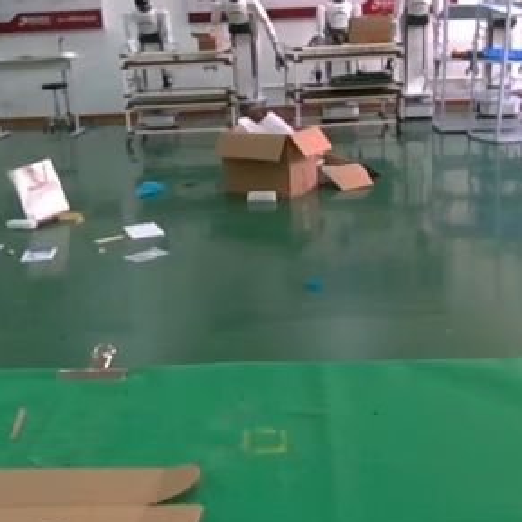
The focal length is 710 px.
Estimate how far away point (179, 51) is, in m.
6.40
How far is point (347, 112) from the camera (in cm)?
682.5
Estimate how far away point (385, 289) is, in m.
3.16
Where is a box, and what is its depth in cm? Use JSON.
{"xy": [262, 161], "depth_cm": 423.7}
